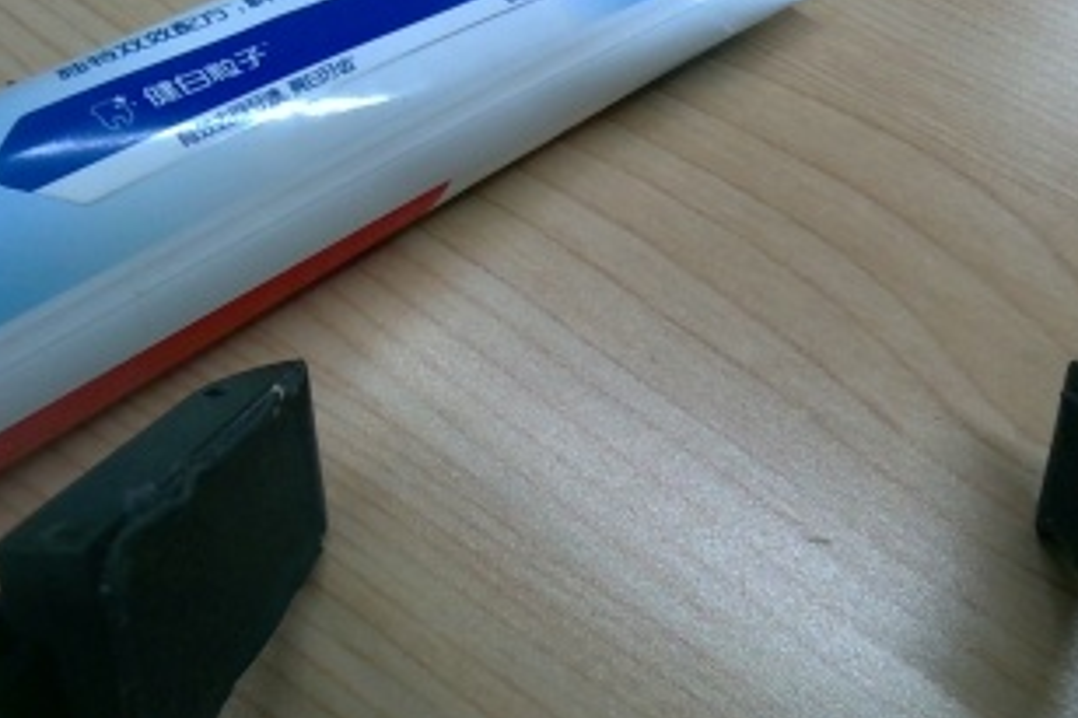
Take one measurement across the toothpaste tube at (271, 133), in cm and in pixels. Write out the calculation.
Physical size ≈ 3.7 cm
Edges: (197, 8), (345, 258)
Apparent size = √((345 - 197)² + (258 - 8)²) = 291 px
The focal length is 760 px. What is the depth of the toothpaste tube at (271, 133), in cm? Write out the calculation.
Depth = focal length × physical size / apparent size = 760 × 3.7 / 291 = 9.7 cm
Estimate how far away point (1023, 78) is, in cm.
13.2
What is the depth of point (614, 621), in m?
0.093
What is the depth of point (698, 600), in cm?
9.4
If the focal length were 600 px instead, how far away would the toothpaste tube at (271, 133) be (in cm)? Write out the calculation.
Depth = focal length × physical size / apparent size = 600 × 3.7 / 291 = 7.6 cm
